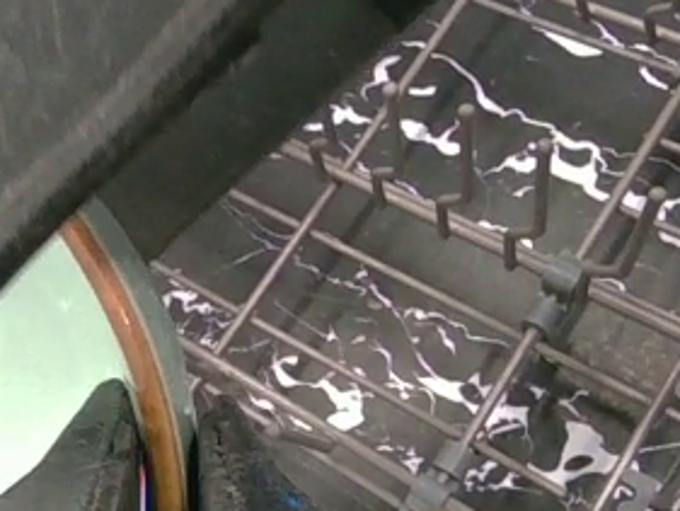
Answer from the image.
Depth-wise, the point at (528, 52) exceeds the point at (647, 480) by 8.8 cm.
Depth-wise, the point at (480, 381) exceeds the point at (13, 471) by 22.8 cm.
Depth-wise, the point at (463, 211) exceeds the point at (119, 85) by 33.6 cm.
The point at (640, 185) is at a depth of 41.8 cm.
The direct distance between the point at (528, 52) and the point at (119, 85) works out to 38.5 cm.
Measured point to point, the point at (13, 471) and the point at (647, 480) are 25.8 cm apart.
